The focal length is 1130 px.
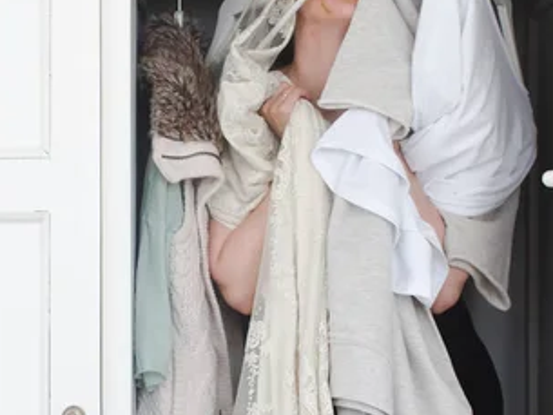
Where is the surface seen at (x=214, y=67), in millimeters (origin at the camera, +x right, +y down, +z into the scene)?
(-107, -241, 1955)

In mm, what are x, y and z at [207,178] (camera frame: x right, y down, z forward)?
(-112, -47, 1825)

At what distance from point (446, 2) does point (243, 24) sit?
36 centimetres

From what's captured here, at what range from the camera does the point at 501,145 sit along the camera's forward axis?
1.78m

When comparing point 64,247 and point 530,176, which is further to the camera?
point 530,176

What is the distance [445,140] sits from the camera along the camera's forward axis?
1.72 m

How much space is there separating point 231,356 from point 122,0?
26.5 inches

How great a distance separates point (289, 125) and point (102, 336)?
43cm

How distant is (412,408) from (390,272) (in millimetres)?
200

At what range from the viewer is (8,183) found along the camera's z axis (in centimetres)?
165

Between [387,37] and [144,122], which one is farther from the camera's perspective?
[144,122]

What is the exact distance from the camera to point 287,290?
1.67m

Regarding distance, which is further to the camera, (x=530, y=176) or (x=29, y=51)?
(x=530, y=176)

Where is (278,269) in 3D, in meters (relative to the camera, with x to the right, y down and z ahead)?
(0.00, 0.09, 1.68)

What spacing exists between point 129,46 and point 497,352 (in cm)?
106

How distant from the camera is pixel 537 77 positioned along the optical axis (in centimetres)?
224

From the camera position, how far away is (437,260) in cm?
173

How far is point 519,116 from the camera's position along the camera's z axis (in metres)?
1.82

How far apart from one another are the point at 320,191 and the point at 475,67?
30 cm

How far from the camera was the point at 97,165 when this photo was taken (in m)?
1.65

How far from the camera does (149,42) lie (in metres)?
1.88
